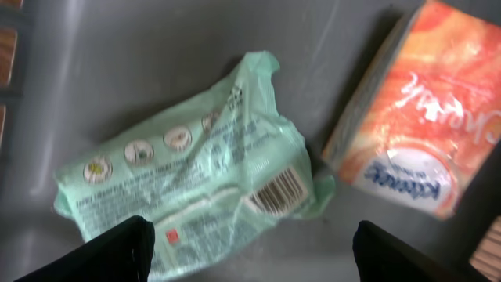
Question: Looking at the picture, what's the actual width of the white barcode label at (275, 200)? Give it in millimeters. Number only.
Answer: 16

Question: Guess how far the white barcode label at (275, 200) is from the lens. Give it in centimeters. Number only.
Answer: 11.1

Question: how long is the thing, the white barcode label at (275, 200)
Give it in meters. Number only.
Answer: 0.024

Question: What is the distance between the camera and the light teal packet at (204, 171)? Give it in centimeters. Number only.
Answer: 11.3

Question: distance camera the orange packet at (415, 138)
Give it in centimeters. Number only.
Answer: 9.9

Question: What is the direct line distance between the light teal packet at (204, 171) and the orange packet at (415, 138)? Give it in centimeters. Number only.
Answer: 8.7

